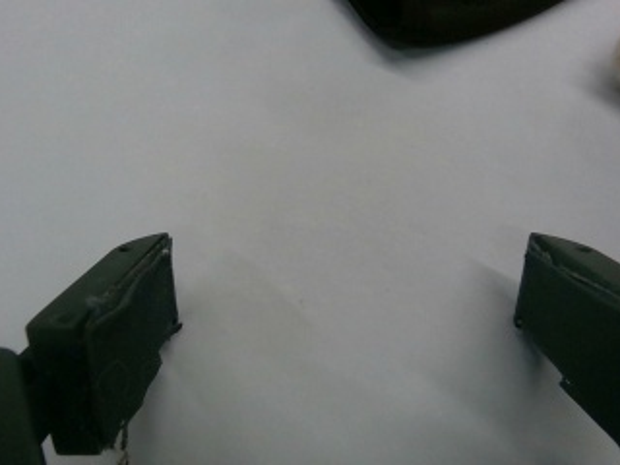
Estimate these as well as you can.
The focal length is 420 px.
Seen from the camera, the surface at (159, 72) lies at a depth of 14.3 cm.
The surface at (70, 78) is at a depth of 14.2 cm.
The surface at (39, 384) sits 6.0 cm from the camera.
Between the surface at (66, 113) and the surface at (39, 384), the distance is 10.4 cm.
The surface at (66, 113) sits 13.5 cm from the camera.
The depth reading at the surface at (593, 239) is 11.4 cm.
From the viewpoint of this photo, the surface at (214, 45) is 14.9 cm away.
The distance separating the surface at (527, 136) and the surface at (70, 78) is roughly 15.1 cm.
